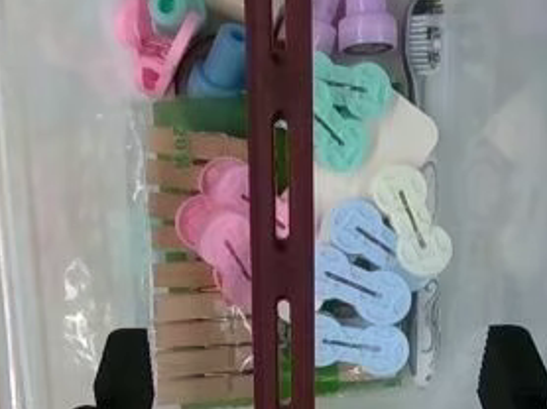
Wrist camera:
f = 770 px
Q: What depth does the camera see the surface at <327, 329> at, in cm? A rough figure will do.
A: 35 centimetres
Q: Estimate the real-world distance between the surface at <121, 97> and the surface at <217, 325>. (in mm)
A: 116 millimetres
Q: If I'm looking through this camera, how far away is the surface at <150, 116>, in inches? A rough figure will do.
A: 14 inches
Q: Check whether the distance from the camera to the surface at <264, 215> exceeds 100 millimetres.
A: yes
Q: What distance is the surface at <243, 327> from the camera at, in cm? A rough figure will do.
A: 36 centimetres
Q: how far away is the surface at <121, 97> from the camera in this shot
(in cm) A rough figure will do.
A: 36 centimetres
